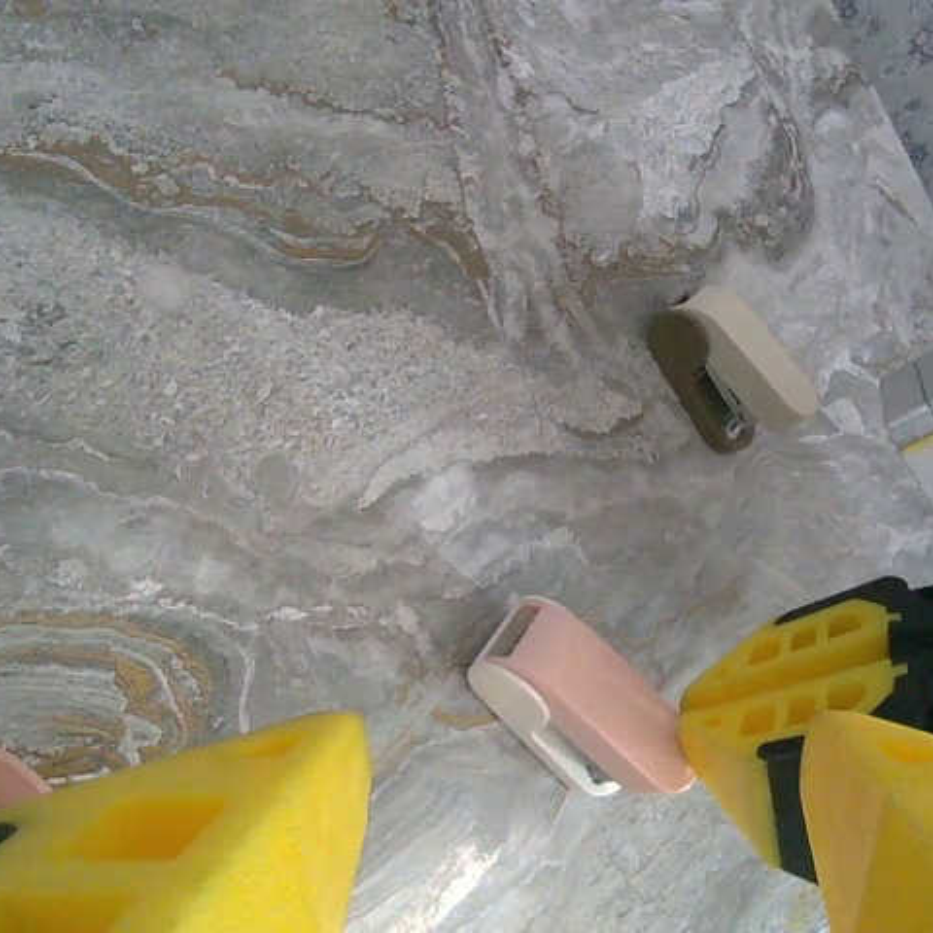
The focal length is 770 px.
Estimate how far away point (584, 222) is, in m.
0.294
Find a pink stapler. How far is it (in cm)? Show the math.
Position in the image: (568, 694)
Edge pixels: (499, 626), (666, 792)
Apparent size = √((666 - 499)² + (792 - 626)²) = 235 px
Actual size ≈ 6.4 cm
Distance = focal length · actual size / apparent size = 770 · 6.4 / 235 = 21.0 cm
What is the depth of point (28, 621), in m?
0.158
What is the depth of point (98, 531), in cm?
16.9
